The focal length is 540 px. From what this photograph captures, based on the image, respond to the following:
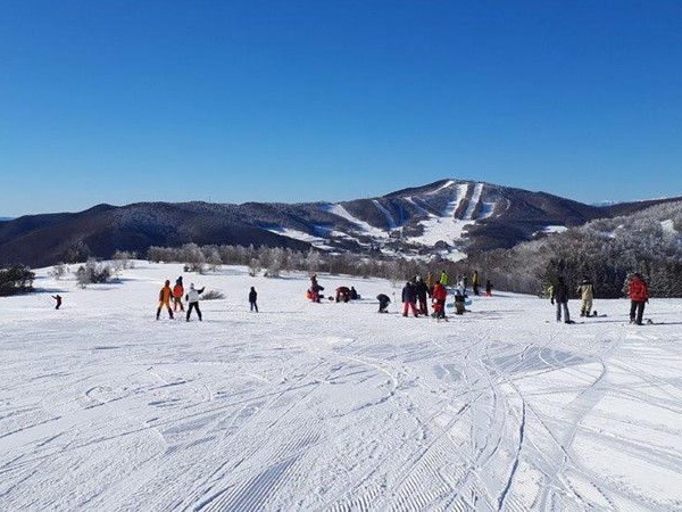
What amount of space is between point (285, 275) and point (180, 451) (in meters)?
42.6

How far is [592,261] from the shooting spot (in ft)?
174

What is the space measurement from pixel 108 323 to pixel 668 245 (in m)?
59.6

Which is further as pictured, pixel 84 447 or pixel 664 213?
pixel 664 213

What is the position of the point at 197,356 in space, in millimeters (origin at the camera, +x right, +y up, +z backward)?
(-3168, -2214, -11653)

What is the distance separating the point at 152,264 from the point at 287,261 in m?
14.9

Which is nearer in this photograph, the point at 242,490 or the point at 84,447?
the point at 242,490

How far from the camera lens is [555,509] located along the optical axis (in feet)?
14.8

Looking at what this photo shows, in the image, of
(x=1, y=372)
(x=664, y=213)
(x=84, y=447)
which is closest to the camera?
(x=84, y=447)

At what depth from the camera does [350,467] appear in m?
5.33

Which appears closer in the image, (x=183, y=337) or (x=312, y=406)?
(x=312, y=406)

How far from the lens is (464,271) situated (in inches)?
2340

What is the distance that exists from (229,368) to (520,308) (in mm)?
15720

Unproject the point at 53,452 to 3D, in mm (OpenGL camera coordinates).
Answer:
(-3025, -2068, -5484)

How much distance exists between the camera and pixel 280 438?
6.14 m

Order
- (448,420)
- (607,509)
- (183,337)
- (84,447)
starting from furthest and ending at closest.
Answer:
(183,337) > (448,420) > (84,447) > (607,509)

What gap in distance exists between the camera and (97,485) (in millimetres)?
4700

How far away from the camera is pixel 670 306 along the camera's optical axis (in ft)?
73.2

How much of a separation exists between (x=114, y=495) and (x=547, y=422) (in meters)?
5.07

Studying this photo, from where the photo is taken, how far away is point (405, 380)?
9.39 metres

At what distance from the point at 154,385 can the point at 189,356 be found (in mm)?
2947

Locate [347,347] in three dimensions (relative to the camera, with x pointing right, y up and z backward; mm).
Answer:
(134, -2229, -13149)

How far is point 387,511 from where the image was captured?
441cm
